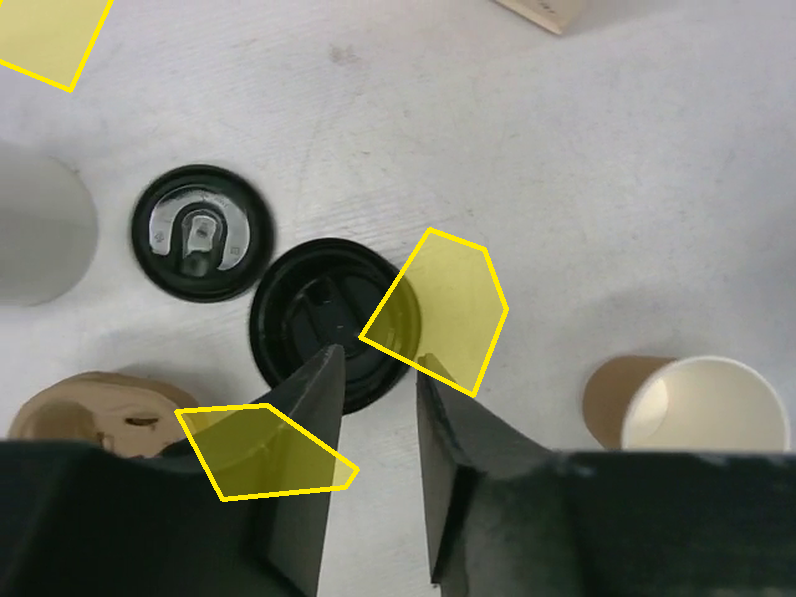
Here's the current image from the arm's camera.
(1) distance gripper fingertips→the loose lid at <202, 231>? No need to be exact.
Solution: 225 mm
